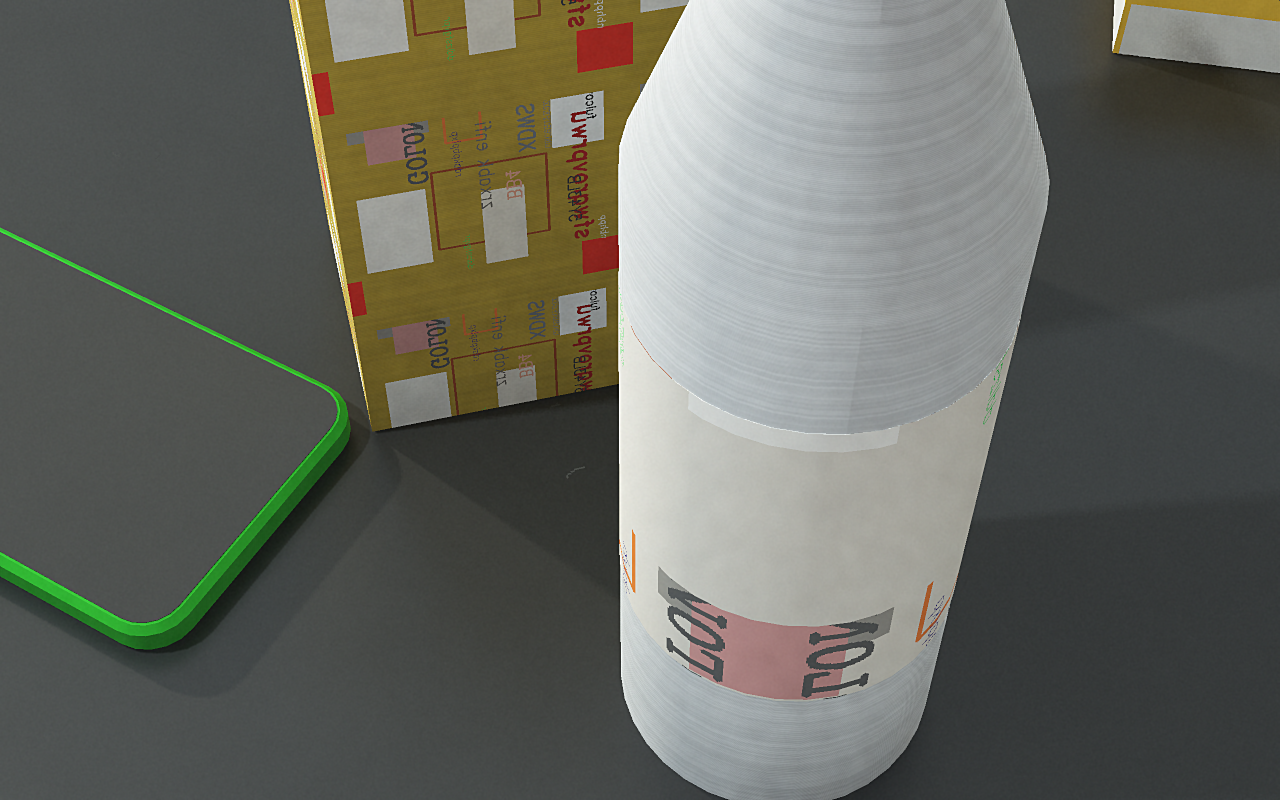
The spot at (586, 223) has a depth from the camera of 0.380m.
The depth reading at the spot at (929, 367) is 0.263m.
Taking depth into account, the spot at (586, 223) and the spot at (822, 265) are 0.138m apart.
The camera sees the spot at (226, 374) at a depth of 0.414m.
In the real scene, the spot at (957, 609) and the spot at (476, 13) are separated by 0.152m, point to point.
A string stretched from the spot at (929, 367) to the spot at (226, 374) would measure 0.197m.
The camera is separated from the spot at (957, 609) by 0.388m.
